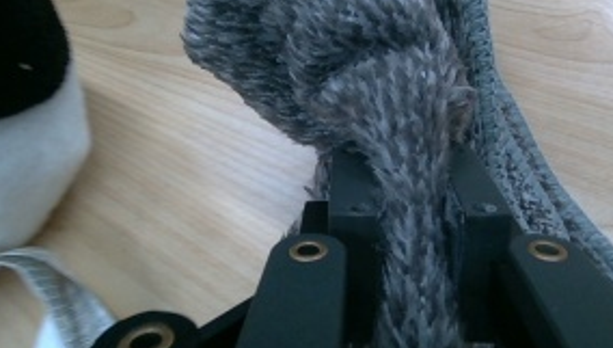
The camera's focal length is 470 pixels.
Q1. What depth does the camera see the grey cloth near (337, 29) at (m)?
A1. Looks like 0.086m.

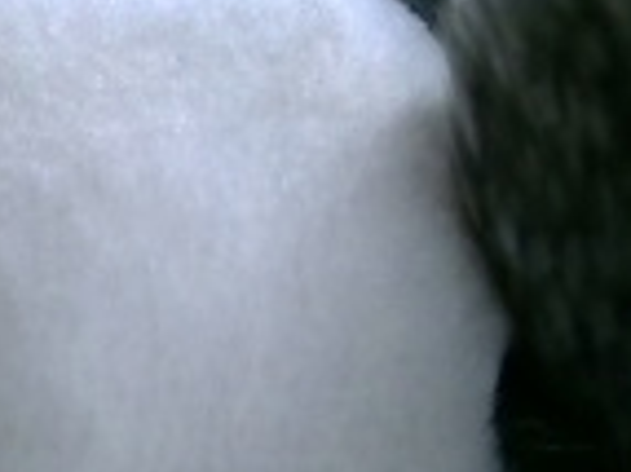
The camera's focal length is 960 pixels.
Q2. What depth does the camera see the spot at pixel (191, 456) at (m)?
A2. Looks like 0.073m.

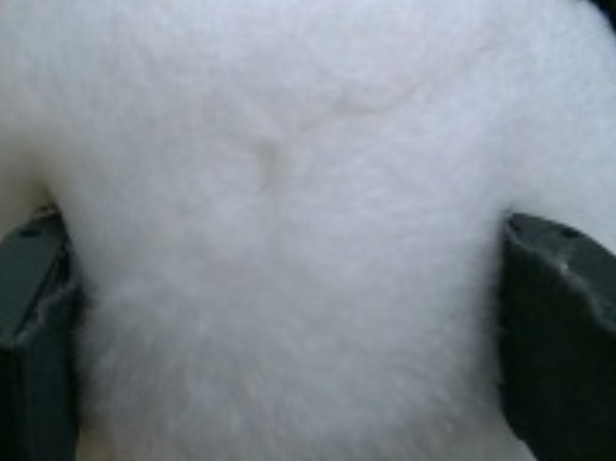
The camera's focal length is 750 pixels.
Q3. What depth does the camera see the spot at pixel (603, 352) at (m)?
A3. Looks like 0.075m.

